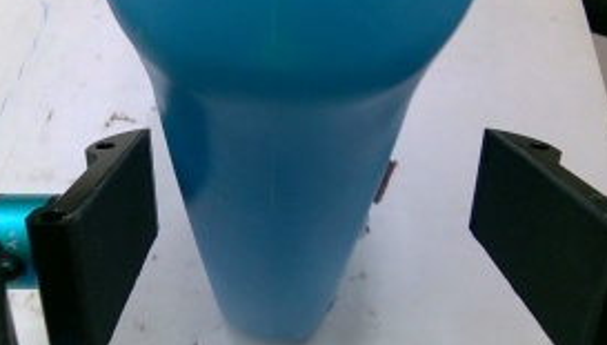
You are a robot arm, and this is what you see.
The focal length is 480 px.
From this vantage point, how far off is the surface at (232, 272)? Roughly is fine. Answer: Roughly 12 centimeters.
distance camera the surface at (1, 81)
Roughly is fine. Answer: It's about 24 centimeters away.
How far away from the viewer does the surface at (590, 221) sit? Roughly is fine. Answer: Approximately 8 centimeters.
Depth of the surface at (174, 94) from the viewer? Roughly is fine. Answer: 9 centimeters or so.
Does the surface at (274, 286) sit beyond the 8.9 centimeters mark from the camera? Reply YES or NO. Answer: YES
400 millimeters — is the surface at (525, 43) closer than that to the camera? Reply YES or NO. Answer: YES
